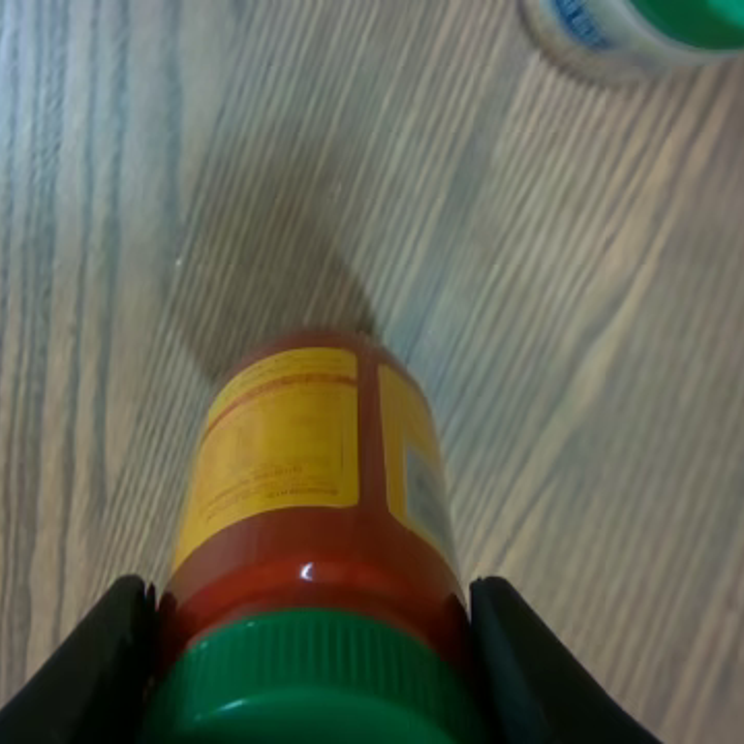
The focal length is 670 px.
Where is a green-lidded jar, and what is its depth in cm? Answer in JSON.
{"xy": [302, 674], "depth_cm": 6.7}
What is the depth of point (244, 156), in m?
0.223
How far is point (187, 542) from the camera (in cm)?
9.4
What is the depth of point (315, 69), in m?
0.218
